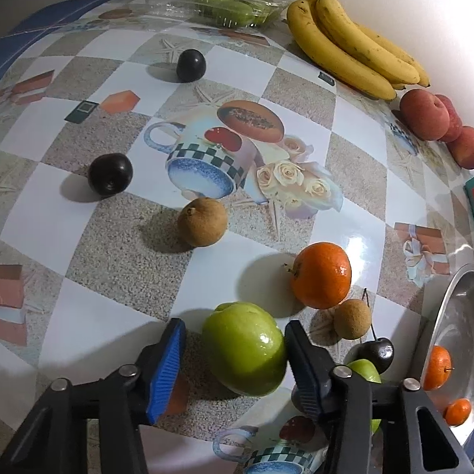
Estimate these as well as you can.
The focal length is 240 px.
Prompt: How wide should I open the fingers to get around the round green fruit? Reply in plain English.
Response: To grasp the round green fruit, the gripper must open about 0.038 metres.

